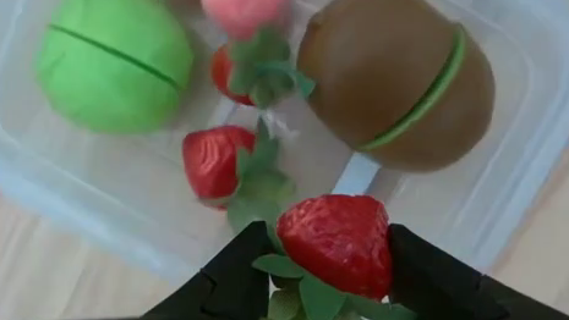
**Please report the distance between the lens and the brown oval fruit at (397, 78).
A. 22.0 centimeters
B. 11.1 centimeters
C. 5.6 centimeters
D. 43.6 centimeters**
B. 11.1 centimeters

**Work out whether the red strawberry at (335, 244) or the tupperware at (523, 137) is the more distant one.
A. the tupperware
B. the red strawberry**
A. the tupperware

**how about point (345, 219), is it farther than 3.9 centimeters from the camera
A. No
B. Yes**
B. Yes

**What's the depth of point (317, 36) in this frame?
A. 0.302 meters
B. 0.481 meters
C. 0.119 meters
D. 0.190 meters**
C. 0.119 meters

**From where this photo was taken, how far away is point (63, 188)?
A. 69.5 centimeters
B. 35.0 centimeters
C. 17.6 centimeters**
C. 17.6 centimeters

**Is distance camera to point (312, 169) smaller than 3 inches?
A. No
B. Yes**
A. No

